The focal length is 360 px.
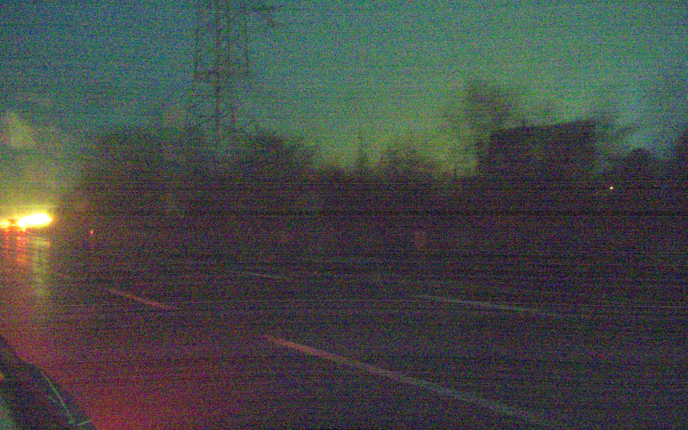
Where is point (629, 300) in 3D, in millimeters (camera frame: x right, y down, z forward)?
(12684, 3682, 15610)

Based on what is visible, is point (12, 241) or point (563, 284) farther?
point (12, 241)

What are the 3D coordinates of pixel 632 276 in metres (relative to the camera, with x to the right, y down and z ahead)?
(12.75, 2.63, 15.51)

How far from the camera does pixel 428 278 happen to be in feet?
66.7

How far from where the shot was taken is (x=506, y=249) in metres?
16.9

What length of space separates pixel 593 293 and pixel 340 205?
14.4 meters

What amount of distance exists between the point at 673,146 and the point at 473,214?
9.36m

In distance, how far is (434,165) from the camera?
2120 centimetres

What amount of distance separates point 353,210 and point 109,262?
1403cm

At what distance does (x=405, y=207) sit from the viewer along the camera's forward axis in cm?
2171

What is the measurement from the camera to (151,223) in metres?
37.6

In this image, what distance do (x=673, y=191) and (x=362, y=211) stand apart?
14.9 meters

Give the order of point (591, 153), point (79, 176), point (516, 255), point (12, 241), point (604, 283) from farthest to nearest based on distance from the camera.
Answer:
point (79, 176)
point (12, 241)
point (591, 153)
point (604, 283)
point (516, 255)

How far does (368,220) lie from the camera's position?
2225cm

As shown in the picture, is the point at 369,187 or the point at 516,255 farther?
the point at 369,187

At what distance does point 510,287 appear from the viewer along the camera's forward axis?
18.4 metres

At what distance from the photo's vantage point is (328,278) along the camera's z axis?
23.9m

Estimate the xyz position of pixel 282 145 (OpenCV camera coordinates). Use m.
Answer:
(-5.16, -6.13, 32.90)

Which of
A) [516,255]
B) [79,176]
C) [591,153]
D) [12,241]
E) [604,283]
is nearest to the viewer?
[516,255]

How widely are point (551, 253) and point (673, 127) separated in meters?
7.37

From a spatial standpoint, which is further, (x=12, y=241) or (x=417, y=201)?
(x=12, y=241)

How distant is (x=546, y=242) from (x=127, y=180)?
4203 cm

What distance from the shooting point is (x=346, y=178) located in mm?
23882
